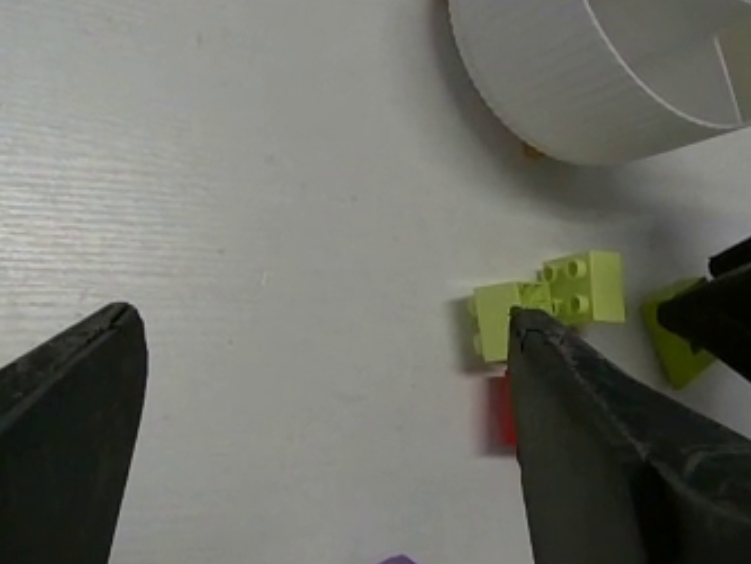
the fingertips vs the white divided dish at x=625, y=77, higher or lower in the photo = lower
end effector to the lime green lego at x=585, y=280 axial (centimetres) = 15
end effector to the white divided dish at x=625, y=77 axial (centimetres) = 17
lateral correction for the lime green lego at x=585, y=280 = right
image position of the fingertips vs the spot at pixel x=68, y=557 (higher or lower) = higher
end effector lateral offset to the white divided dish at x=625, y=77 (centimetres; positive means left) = -11
